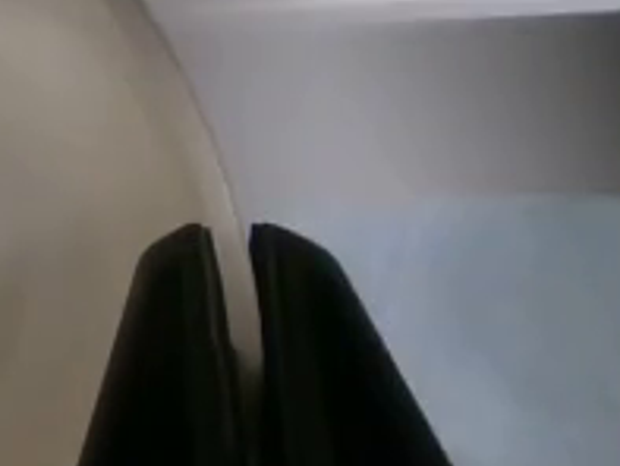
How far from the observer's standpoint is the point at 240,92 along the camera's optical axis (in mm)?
609

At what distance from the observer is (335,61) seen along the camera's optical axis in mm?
614

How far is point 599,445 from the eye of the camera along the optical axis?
0.690m

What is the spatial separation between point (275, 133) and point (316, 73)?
0.042 metres

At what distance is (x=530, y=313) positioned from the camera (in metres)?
0.707

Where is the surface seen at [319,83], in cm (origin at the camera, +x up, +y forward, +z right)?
(8.6, 60.9, 0.3)

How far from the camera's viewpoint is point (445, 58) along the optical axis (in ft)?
1.998

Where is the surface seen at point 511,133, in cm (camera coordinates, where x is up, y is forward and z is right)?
(5.5, 60.6, 11.0)

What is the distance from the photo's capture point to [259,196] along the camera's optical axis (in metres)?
0.607

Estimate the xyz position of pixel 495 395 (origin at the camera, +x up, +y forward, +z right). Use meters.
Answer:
(-0.108, 0.696, 0.119)

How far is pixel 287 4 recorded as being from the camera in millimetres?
296

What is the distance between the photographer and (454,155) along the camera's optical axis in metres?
0.606

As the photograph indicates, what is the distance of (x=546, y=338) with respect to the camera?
0.703 meters

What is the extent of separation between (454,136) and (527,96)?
45 mm
